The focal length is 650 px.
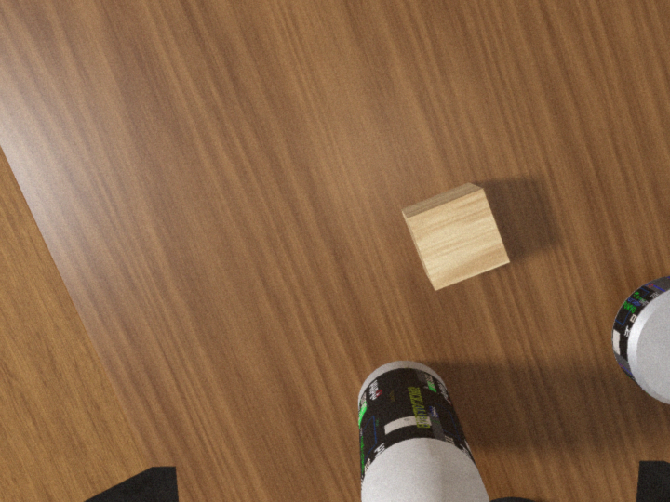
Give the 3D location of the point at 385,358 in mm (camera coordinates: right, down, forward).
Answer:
(37, 77, 469)

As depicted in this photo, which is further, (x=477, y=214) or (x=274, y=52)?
(x=274, y=52)

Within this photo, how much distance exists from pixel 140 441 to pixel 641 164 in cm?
40.8

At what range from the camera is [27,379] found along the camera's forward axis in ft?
4.353

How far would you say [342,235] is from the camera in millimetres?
453

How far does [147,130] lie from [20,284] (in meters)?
0.994

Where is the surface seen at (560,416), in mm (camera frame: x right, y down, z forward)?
(164, 121, 474)

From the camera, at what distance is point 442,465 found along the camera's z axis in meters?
0.326

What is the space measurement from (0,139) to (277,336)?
0.768ft

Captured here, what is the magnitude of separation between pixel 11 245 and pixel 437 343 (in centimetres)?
108.0

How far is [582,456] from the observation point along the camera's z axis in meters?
0.479

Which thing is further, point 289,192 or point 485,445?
point 485,445

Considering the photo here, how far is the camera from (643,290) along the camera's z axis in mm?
444

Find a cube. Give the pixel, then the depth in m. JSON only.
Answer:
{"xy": [455, 235], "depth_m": 0.402}

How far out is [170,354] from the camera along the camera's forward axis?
0.471 m

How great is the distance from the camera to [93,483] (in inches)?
53.75

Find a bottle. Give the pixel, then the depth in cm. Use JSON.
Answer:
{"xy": [413, 440], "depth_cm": 34.8}

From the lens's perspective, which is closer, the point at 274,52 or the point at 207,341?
the point at 274,52

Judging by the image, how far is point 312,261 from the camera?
0.457m
